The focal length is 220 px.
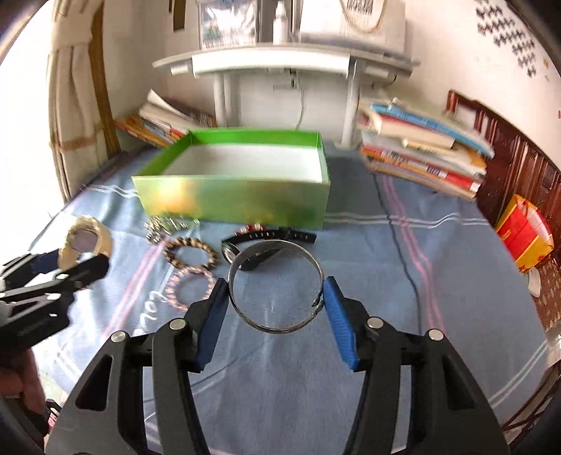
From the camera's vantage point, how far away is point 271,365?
0.524ft

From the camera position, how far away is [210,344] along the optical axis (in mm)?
73

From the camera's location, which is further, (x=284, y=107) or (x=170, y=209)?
(x=284, y=107)

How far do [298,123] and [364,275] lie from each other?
49.9cm

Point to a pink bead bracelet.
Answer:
(189,288)

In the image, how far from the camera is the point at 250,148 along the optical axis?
16.51 inches

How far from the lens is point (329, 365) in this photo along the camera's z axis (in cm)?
15.8

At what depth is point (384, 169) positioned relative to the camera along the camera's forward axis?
396 mm

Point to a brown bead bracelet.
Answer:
(191, 253)

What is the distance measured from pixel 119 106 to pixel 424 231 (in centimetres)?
79.9

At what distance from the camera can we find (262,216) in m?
0.282

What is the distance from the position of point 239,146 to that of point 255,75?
26.8cm

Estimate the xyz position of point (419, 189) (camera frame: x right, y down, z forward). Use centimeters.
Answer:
(28.8, -7.8, 36.5)

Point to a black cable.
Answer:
(400,253)

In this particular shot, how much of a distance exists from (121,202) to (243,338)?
0.345 metres

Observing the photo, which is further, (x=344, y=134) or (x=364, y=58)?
(x=344, y=134)

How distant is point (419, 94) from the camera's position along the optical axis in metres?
0.435

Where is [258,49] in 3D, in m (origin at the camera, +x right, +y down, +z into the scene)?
(-0.028, -0.262, 0.238)

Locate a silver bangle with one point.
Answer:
[277,287]

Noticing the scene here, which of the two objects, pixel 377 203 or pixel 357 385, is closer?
pixel 357 385

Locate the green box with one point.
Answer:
(231, 199)

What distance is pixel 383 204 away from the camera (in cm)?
33.2
